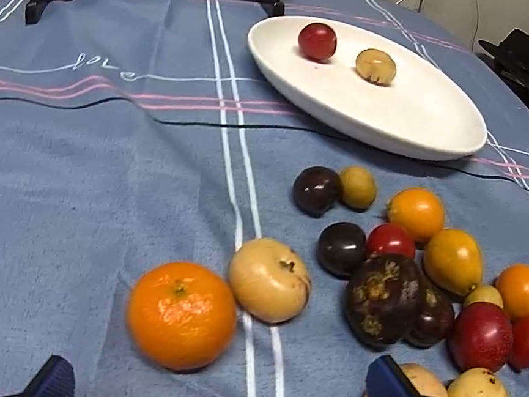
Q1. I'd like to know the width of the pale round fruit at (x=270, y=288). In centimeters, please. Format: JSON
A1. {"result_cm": 4.1}

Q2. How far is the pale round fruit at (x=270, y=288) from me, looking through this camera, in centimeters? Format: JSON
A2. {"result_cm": 16.5}

